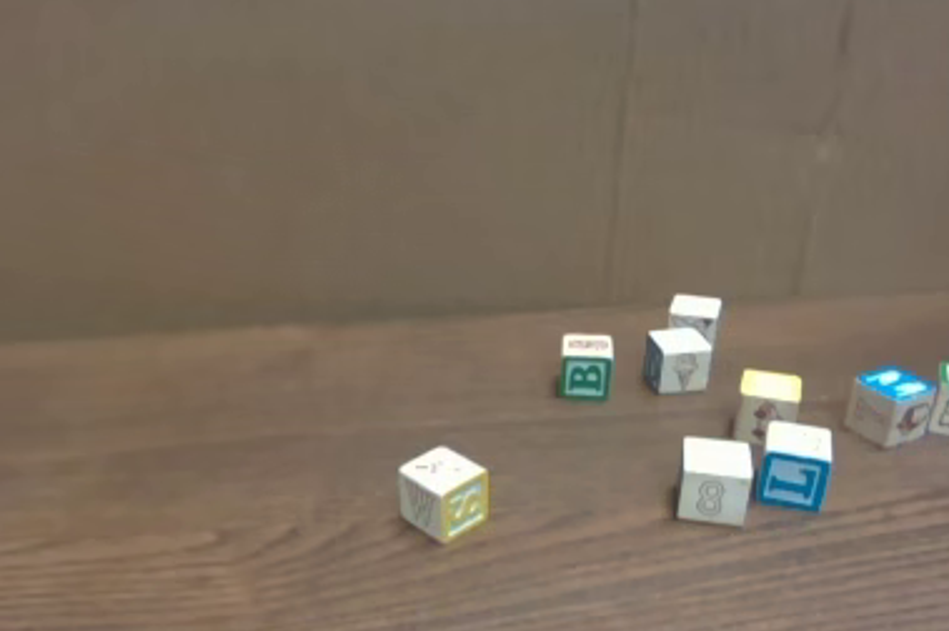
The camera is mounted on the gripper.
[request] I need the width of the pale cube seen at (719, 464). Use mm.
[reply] 30 mm
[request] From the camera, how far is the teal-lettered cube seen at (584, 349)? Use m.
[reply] 0.488 m
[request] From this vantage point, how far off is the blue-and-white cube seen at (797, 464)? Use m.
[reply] 0.381 m
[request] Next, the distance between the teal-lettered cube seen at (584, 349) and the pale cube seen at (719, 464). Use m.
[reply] 0.134 m
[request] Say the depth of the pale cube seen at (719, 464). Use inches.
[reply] 14.8 in
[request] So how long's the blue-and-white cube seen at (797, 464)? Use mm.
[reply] 41 mm
